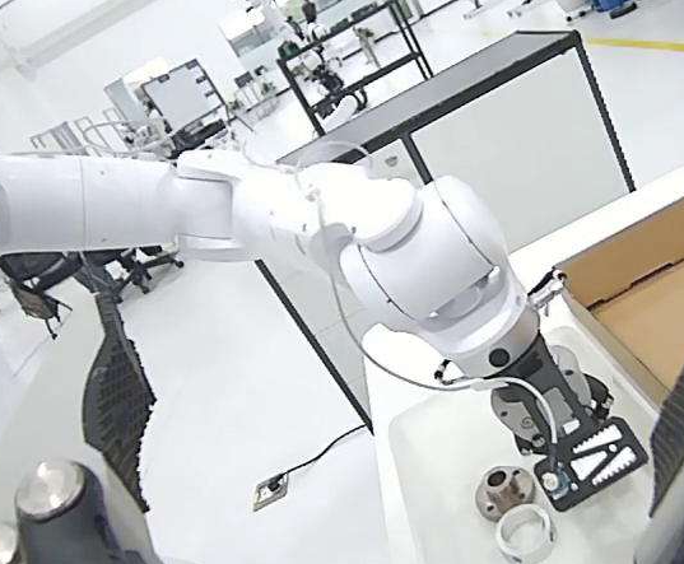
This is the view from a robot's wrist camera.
Which one's nearer, point column 149, row 317 or point column 538, row 537?
point column 538, row 537
Estimate how far from the lens point column 112, row 28 is. No need to be exact.
approx. 6.6 m
i need the depth for point column 628, row 150
No need to be exact.
approx. 2.8 m
